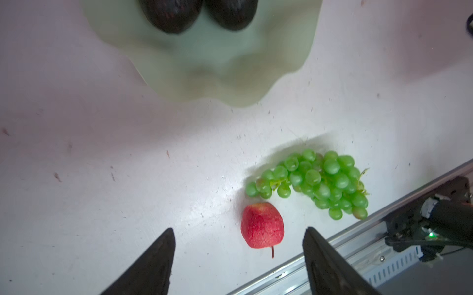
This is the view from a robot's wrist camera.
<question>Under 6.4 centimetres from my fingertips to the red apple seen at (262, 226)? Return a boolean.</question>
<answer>False</answer>
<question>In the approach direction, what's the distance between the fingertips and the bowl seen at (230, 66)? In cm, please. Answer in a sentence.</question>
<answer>In the gripper's forward direction, the gap from the tips to the bowl seen at (230, 66) measures 17.1 centimetres.</answer>
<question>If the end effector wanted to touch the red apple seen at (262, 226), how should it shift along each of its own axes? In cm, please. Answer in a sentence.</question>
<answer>The fingertips will meet the red apple seen at (262, 226) after a gripper-frame move of 3.2 centimetres right, 8.0 centimetres down and 7.3 centimetres forward.</answer>
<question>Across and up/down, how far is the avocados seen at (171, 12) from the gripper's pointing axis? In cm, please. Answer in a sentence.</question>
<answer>In the end effector's frame, pointing the fingers straight at the avocados seen at (171, 12) calls for a shift of 5.9 centimetres left and 12.3 centimetres up.</answer>
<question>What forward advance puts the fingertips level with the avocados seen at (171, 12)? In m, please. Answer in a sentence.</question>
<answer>The approach depth from the fingertips to the avocados seen at (171, 12) is about 0.130 metres.</answer>
